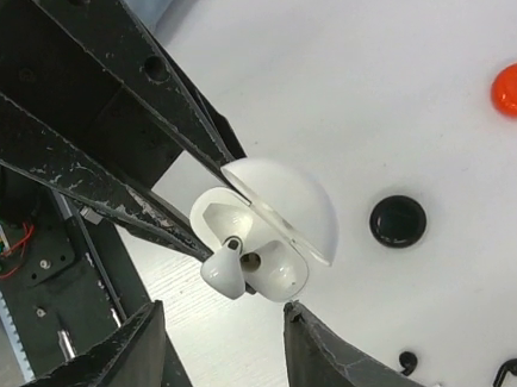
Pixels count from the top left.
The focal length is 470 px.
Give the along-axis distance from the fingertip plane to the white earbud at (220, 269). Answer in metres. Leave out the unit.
0.009
